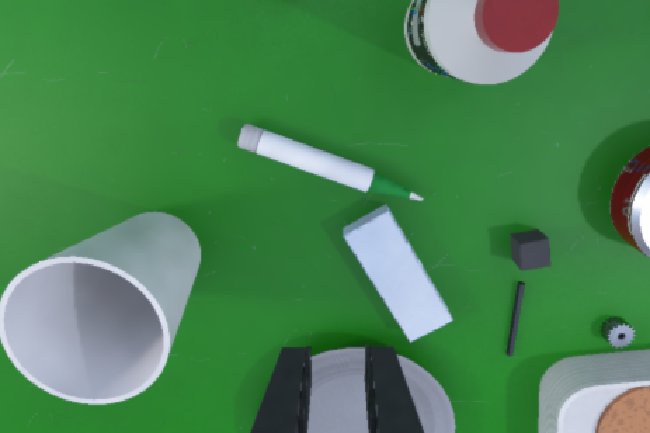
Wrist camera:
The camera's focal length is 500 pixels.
<question>Does the cup at pixel x=101, y=312 lie closer than 400 millimetres to the tips of the claw? Answer in JSON.</question>
<answer>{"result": true}</answer>
<question>Where do I need to move, side to side and up and down, to be pointing at the bottle at pixel x=483, y=17? I need it in mm. Answer in JSON. Use signs: + is right and up.</question>
<answer>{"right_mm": 57, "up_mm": 97}</answer>
<question>How far do I shift left or right to line up with the block at pixel x=396, y=273? I need it in mm. Answer in JSON. Positive means right.</question>
<answer>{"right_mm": 40}</answer>
